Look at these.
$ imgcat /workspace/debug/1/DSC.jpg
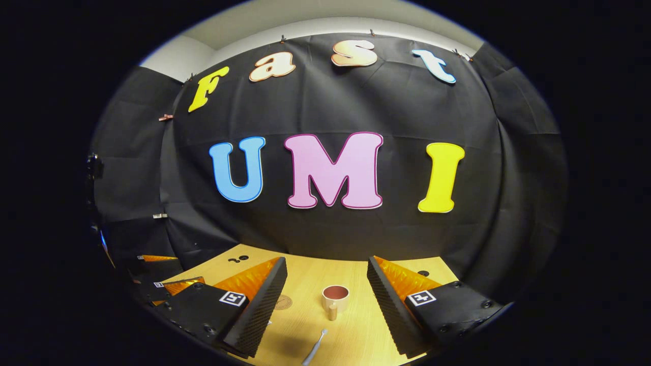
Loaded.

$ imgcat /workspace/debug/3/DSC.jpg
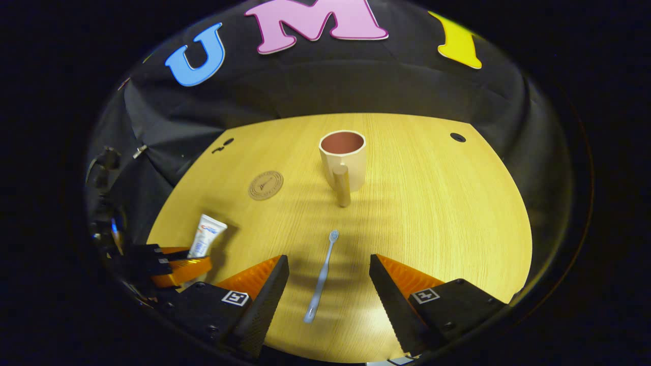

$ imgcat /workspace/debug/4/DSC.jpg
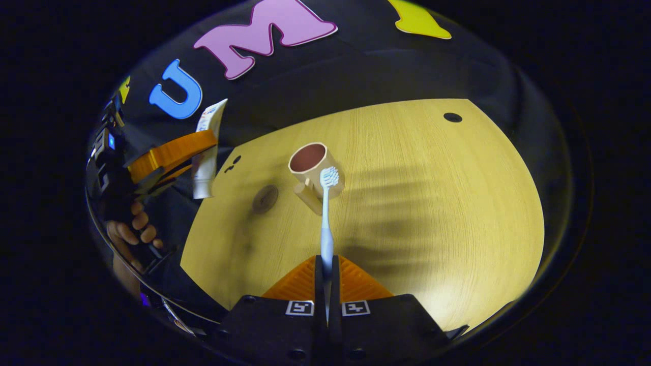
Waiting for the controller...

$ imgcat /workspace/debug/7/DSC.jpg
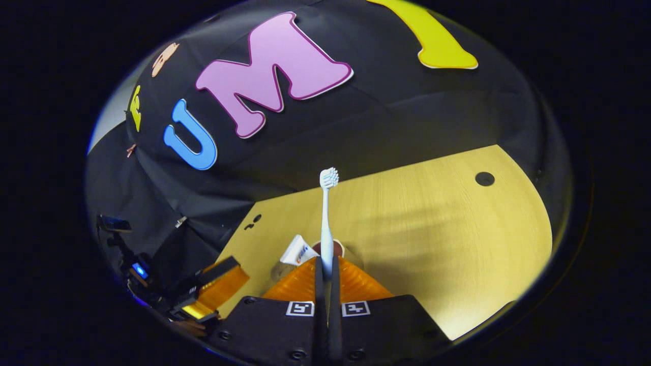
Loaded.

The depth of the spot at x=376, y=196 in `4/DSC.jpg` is 0.291 m.
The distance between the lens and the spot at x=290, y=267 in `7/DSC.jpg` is 0.377 m.
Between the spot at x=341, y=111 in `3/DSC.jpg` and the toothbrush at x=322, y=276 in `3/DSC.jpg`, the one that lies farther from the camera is the spot at x=341, y=111 in `3/DSC.jpg`.
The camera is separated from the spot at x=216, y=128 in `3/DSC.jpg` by 0.656 m.
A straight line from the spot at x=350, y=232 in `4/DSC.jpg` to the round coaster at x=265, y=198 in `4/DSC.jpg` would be 0.269 m long.
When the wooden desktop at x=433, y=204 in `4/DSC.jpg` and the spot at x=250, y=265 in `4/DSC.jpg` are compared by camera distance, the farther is the spot at x=250, y=265 in `4/DSC.jpg`.
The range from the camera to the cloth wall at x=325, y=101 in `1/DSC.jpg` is 0.532 m.
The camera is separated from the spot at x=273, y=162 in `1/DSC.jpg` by 0.614 m.
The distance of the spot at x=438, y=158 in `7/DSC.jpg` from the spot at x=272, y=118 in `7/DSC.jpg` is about 0.475 m.
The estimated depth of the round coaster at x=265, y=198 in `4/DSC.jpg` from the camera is 0.432 m.
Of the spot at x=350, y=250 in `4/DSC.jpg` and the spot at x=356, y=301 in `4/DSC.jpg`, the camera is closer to the spot at x=356, y=301 in `4/DSC.jpg`.
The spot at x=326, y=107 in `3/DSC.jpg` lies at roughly 0.518 m from the camera.
